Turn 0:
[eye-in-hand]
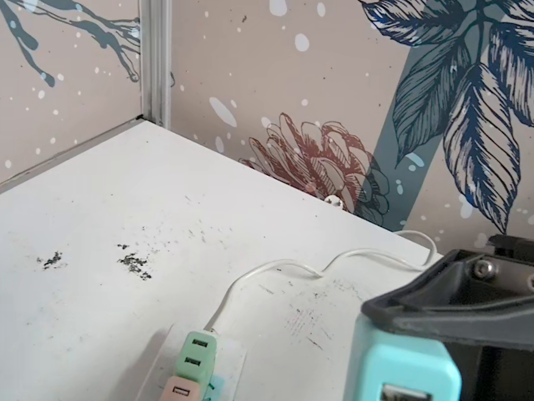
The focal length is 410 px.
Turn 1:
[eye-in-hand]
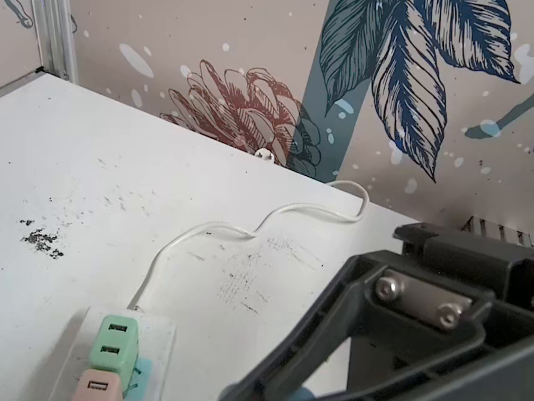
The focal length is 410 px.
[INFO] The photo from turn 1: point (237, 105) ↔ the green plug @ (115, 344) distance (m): 0.453
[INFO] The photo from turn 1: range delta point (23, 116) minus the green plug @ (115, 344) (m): 0.297
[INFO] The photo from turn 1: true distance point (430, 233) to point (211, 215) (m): 0.400
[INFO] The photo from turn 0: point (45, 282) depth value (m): 0.446
